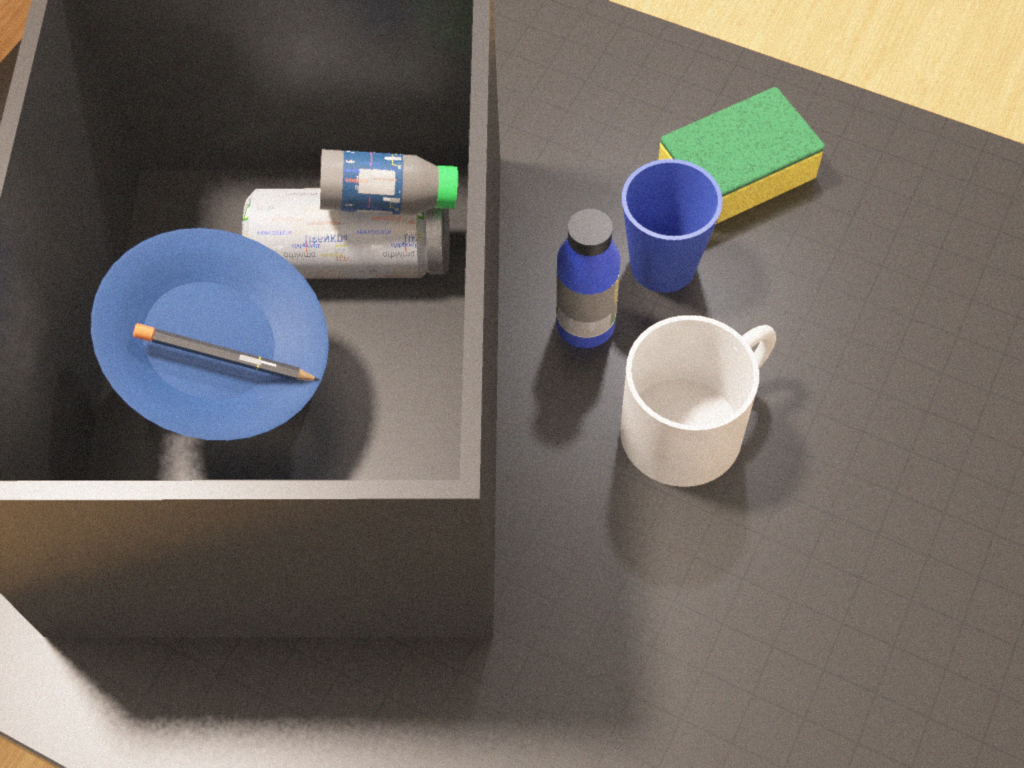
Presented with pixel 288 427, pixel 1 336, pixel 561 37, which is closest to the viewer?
pixel 1 336

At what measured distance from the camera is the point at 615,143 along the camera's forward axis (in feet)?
3.592

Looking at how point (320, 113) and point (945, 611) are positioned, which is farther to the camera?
point (320, 113)

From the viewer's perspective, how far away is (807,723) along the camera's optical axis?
2.823ft

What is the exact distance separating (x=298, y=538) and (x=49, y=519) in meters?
0.133

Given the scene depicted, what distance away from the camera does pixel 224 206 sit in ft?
3.505

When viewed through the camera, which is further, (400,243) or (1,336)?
(400,243)

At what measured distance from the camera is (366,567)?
0.787 metres

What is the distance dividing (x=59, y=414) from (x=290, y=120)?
0.290 meters

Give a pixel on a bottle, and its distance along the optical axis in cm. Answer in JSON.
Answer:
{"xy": [384, 183], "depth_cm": 94.0}

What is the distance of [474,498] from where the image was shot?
0.702m

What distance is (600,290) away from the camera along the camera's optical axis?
93.6 centimetres

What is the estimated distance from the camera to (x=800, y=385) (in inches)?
38.63

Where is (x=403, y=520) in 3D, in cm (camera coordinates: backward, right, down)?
(-72.7, -5.8, 7.3)

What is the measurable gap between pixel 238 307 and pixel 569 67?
0.382 metres

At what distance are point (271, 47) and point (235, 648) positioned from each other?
42.2cm

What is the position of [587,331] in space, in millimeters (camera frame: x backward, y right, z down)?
(-980, 55, -38)

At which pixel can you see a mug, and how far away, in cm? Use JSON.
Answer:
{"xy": [691, 392], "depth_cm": 97.6}

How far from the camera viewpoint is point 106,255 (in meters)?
1.001
